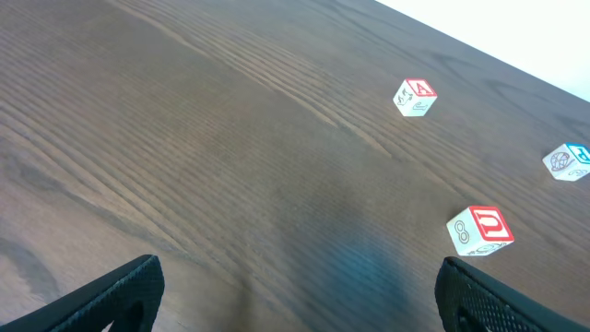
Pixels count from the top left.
For the blue-faced cube near x=566, y=161 to end up horizontally centred in the image, which way sideways does it need to move?
A. right
B. left
Answer: B
Would reaching the block near x=480, y=231 require the gripper fingertips to move farther than 0.4 metres in a straight line?
A. No
B. Yes
Answer: A
In the direction the gripper is pointing, would moving 0.14 metres take the fingertips beyond the blue-faced cube near x=566, y=161?
A. No
B. Yes
Answer: A
